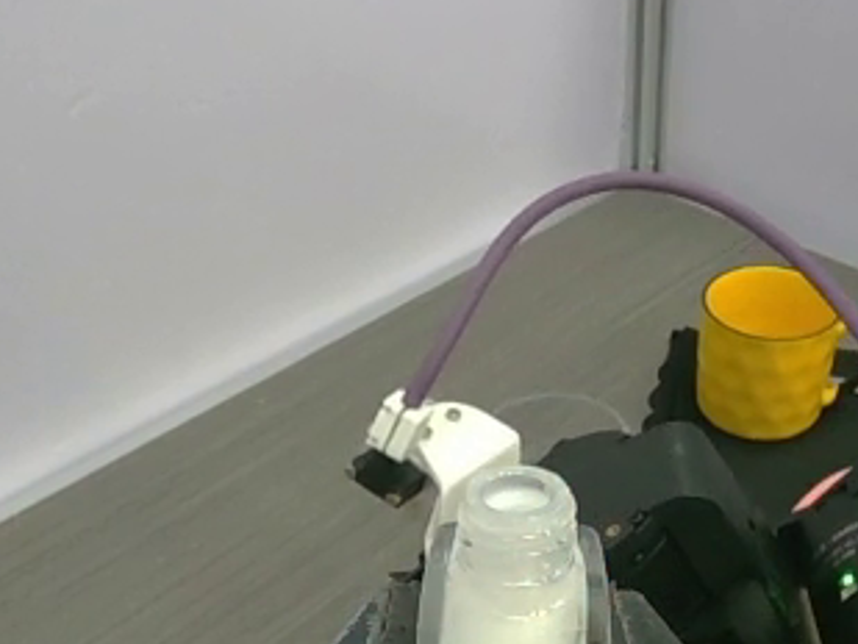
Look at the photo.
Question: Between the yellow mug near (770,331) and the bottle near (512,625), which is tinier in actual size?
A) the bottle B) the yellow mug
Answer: A)

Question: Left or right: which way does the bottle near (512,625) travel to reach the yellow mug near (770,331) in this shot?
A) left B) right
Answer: B)

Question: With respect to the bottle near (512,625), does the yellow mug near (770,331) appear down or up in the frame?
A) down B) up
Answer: B)

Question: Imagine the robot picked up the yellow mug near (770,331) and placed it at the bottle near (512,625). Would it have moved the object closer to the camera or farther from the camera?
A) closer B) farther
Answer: A)

